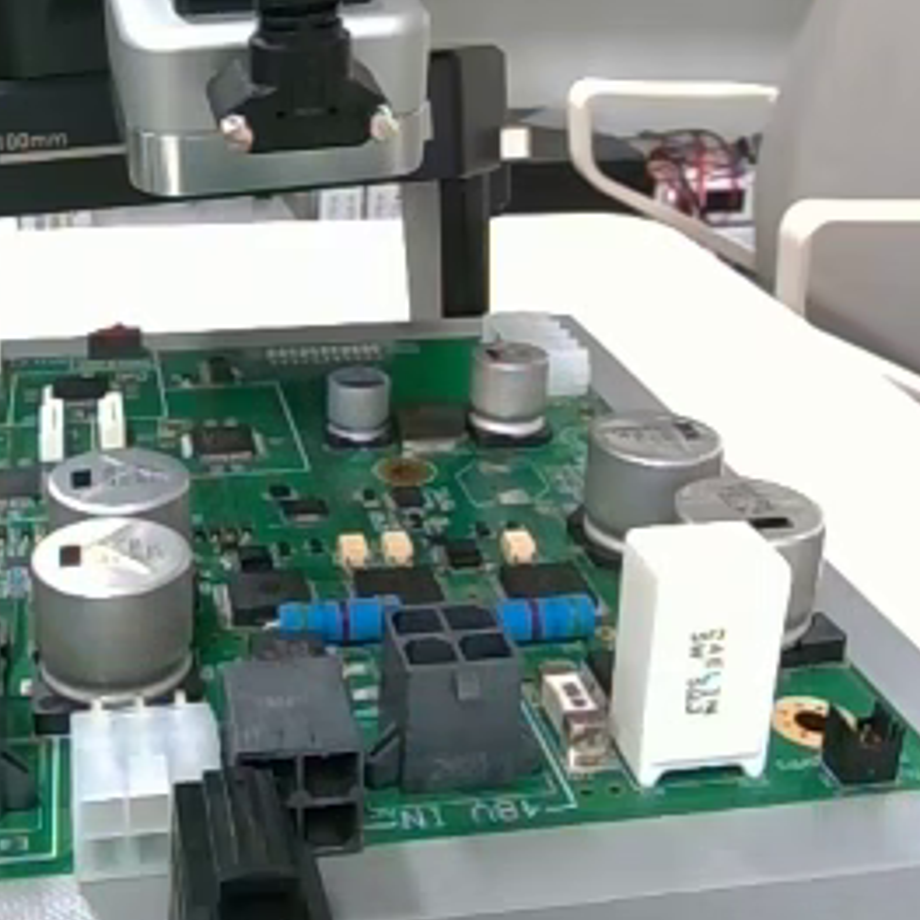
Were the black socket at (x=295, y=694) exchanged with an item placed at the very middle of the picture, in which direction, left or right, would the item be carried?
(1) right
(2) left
(2)
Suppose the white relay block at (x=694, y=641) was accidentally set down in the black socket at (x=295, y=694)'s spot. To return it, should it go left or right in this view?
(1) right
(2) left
(1)
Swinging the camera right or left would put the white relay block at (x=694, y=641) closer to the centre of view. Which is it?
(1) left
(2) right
(2)
